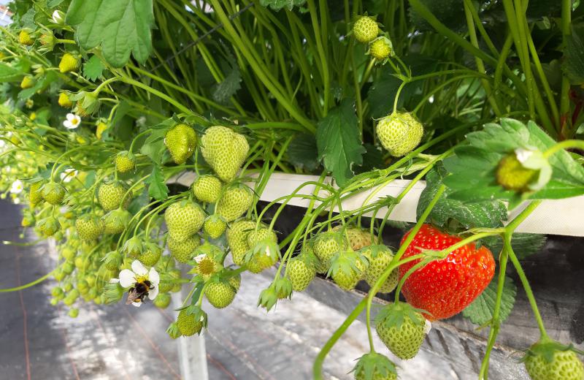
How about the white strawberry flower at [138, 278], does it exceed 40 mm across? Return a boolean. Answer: False
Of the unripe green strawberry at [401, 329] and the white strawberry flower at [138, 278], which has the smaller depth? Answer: unripe green strawberry
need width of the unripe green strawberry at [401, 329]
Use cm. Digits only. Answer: 2.2
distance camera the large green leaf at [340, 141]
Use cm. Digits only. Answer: 44.9
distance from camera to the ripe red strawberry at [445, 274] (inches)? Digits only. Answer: 13.4
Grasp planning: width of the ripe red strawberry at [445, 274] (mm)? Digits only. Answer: 47
